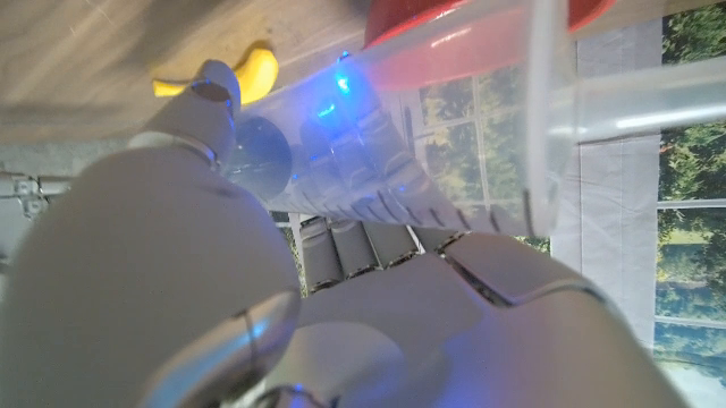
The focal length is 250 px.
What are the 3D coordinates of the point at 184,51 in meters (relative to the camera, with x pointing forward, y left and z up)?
(0.246, 0.168, 0.141)

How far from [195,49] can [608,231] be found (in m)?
0.69

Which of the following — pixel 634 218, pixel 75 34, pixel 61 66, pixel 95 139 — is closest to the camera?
pixel 75 34

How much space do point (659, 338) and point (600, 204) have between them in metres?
0.26

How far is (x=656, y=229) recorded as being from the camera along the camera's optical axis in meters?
0.44

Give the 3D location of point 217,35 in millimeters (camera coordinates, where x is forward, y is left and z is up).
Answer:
(226, 124, 142)

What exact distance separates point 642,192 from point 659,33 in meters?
0.23

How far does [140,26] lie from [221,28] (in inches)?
2.24

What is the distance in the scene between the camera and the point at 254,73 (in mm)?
274

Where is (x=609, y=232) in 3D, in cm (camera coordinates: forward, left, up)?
(47.2, -46.9, -3.9)

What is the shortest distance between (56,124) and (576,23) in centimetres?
69.1

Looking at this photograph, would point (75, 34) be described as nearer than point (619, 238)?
Yes

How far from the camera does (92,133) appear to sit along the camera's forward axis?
0.52 metres

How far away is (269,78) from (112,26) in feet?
0.41

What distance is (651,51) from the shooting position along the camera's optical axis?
1.321 feet

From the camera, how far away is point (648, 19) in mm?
387

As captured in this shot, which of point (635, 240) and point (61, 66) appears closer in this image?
point (61, 66)

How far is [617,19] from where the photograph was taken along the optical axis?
0.36 meters

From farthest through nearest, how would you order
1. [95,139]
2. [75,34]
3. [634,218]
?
[95,139]
[634,218]
[75,34]

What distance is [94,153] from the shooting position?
2.023 ft

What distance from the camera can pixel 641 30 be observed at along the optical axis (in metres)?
0.40

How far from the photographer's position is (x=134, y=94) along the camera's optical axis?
0.34 metres

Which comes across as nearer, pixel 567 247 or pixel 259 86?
pixel 259 86
